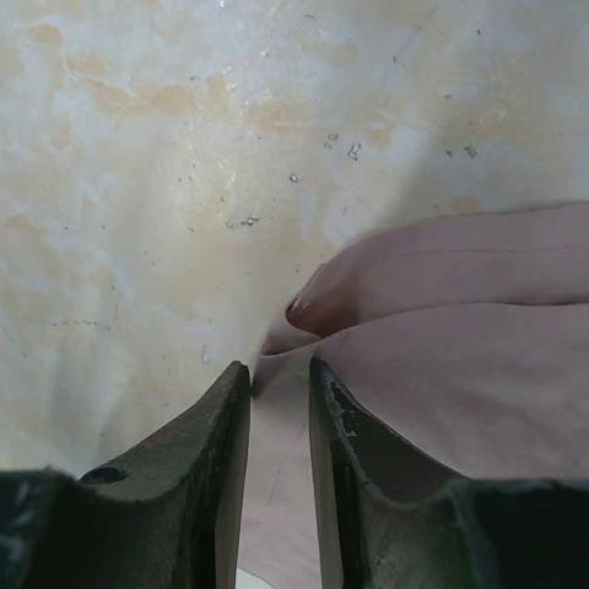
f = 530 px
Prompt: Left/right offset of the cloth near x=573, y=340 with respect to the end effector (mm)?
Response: Best guess: 71 mm right.

